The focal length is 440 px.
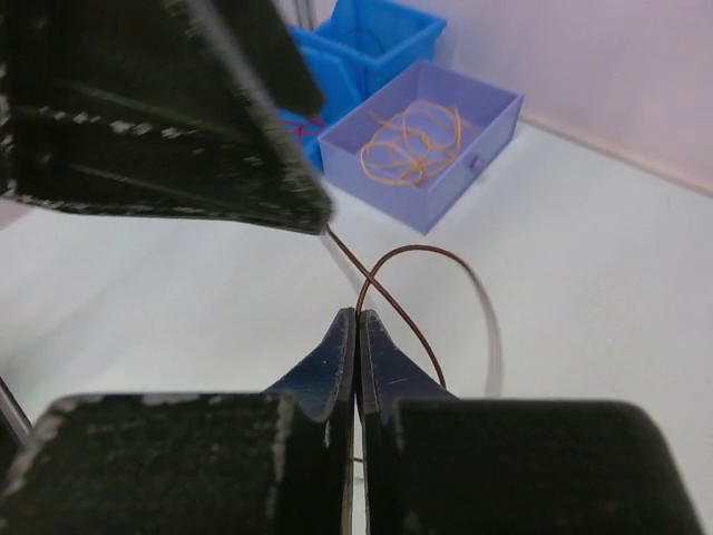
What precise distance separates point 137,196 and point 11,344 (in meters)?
0.51

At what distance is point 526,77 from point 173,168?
25.41 inches

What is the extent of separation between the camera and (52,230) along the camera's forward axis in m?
0.59

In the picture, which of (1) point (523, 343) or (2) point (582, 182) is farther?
(2) point (582, 182)

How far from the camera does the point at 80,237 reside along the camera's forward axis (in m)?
0.58

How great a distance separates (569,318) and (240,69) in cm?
43.8

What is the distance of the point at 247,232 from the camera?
56.0 centimetres

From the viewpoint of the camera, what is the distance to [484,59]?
66.0cm

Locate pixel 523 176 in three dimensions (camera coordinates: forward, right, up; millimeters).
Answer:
(582, 216, 126)

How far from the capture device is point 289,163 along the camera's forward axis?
0.404 feet

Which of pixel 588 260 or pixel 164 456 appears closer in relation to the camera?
pixel 164 456

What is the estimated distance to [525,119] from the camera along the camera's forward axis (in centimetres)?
67.9

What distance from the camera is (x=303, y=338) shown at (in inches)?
18.33

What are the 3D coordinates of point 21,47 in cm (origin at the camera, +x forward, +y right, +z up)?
(9.2, -7.3, 4.8)

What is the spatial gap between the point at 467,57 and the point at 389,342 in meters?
0.69

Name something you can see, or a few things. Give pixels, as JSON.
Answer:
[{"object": "cable", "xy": [418, 247]}]

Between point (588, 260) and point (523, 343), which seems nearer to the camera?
point (523, 343)

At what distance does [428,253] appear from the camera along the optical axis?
0.52 metres
